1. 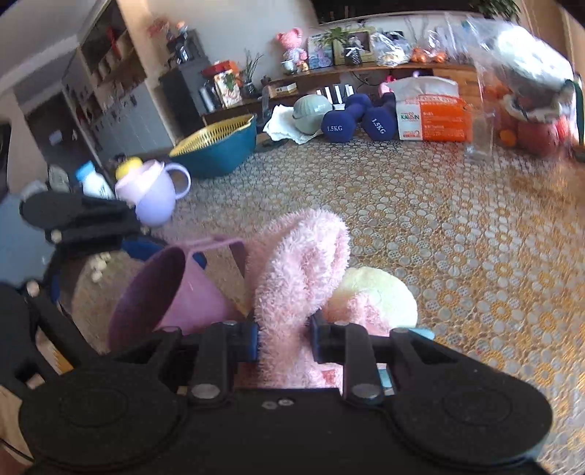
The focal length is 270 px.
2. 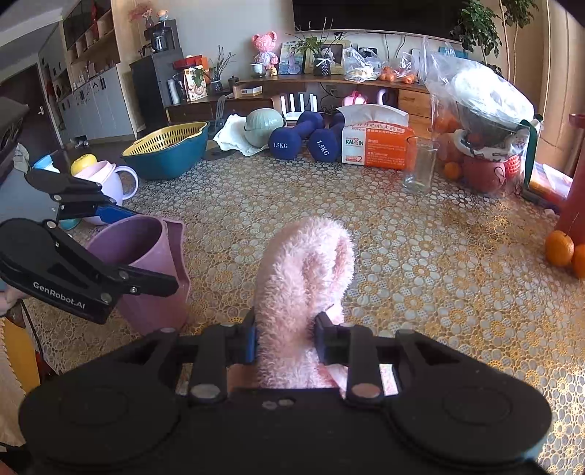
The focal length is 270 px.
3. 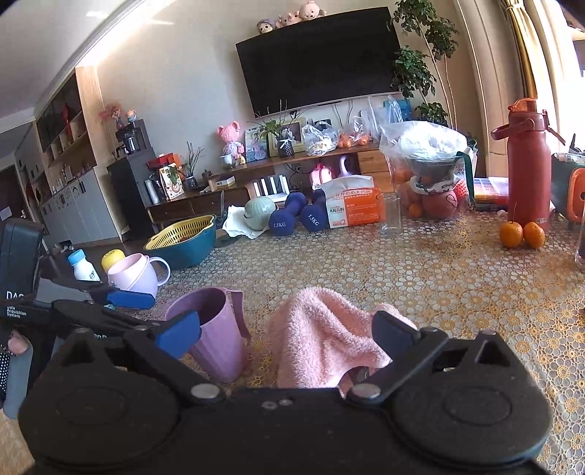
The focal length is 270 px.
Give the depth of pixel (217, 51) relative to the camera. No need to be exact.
Around 6 ft
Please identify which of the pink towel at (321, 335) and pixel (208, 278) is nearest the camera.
The pink towel at (321, 335)
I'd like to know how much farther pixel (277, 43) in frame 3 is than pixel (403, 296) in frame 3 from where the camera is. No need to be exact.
Around 4 ft
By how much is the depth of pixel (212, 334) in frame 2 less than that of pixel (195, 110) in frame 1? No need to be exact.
7 ft
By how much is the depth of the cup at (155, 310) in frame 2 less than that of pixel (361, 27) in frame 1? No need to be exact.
4 ft
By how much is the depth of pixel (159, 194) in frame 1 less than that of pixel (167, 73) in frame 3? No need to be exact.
5 ft
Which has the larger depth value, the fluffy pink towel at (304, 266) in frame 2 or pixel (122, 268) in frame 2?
Pixel (122, 268) in frame 2
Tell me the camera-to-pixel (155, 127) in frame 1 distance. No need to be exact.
Around 9 ft
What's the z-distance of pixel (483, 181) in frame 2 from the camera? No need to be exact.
Around 1 ft
